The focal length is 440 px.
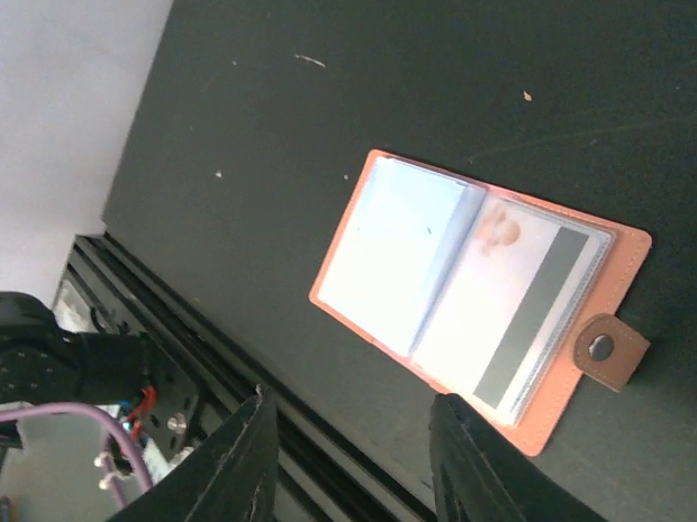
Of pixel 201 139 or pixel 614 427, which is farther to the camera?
pixel 201 139

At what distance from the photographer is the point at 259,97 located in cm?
37.7

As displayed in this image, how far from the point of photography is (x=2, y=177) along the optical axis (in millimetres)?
533

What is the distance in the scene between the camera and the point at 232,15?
439mm

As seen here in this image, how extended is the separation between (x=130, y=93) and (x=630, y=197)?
0.624 metres

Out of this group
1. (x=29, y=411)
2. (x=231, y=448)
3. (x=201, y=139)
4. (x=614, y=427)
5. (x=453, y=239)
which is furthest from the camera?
(x=201, y=139)

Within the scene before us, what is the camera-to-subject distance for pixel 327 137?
311mm

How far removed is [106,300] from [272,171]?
0.924 ft

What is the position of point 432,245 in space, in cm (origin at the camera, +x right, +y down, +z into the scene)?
(4.3, -0.8, 22.7)

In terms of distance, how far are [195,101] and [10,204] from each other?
11.82 inches

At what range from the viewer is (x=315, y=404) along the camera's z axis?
273 mm

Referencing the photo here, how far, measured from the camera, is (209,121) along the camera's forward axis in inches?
16.80

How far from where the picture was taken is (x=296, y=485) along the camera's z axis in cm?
27.1

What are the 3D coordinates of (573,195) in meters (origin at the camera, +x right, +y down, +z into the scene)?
(0.101, -0.029, 0.198)

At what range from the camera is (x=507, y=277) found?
0.202 metres

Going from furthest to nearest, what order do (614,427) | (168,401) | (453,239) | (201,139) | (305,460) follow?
(201,139), (168,401), (305,460), (453,239), (614,427)

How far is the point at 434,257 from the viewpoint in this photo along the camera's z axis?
0.225 metres

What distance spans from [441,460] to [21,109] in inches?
25.37

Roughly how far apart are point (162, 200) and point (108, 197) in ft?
0.517

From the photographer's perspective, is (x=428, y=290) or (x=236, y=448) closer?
(x=236, y=448)

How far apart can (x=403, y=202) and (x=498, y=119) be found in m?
0.065

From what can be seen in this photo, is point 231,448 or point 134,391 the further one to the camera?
point 134,391

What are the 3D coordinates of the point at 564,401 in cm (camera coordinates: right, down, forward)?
(8.9, 5.8, 18.0)
